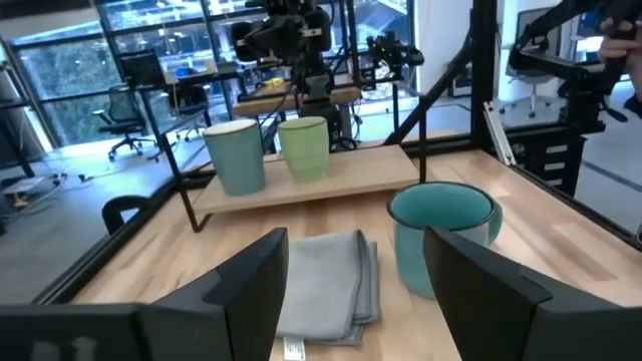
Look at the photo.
If the photo were rotated a quarter turn clockwise, would the teal-blue mug @ column 446, row 205 end up nearer the top or bottom?
bottom
If the picture were mirrored horizontally, on which side of the teal-blue mug @ column 446, row 205 would the light green mug @ column 304, row 136 show up, left or right?
right
